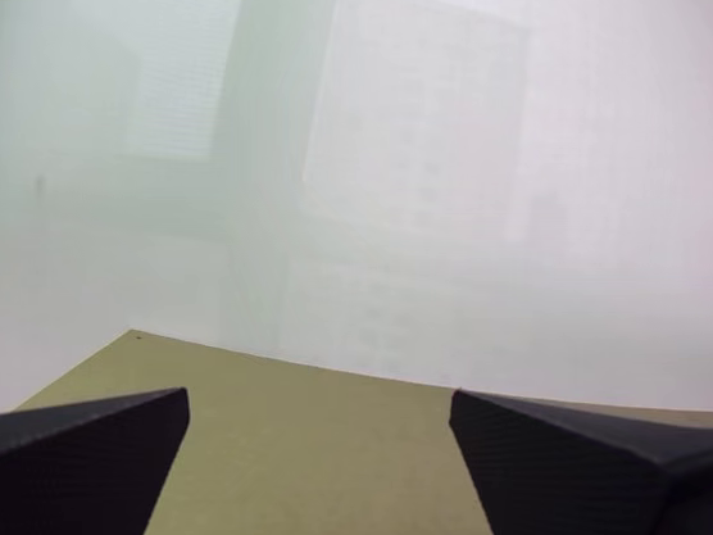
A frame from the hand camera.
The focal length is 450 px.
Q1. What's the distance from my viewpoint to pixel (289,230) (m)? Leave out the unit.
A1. 0.556

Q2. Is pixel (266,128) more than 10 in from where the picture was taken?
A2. yep

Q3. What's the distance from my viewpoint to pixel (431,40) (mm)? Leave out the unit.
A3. 537

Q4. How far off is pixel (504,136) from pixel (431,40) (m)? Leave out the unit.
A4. 0.163

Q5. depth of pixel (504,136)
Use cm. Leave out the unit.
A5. 56.3

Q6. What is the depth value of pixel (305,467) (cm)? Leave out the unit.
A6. 33.5

